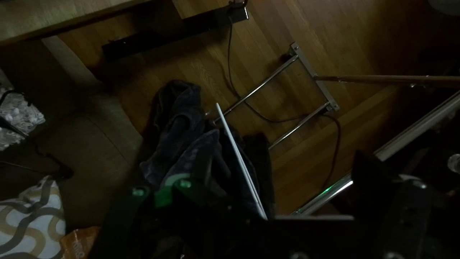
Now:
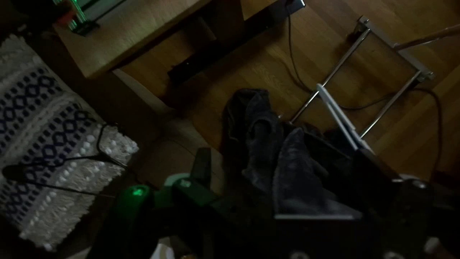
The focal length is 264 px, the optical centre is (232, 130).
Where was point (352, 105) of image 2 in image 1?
[272, 117]
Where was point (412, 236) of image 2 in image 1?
on the gripper
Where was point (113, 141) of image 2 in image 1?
[16, 109]
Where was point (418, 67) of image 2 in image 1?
[328, 99]
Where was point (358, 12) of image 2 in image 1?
[294, 37]
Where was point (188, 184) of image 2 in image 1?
on the gripper
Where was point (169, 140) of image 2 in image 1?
[84, 117]
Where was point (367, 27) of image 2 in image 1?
[296, 53]
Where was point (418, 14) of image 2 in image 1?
[340, 53]
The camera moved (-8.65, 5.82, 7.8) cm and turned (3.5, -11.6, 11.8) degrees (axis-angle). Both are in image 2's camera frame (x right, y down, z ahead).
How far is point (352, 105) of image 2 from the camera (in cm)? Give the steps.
In image 1: (272, 117)
Lens distortion: small
Corrected for the turn = (272, 117) rotated by (-3.5, 11.6, -11.8) degrees = (327, 119)
Disparity in x = 327 - 352 = -25 px
Pixels from centre = 327 - 232 = 95 px
Depth = (focal length · move right - pixels from centre · move ahead) / disparity = (264 · (-8.65) - 95 · 7.8) / (-25) = (-2283.6 - 741) / (-25) = -3024.6 / (-25) = 121.0 cm
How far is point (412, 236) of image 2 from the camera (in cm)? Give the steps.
In image 1: it moves with the camera, so can't triangulate
Depth ≈ 7.8 cm
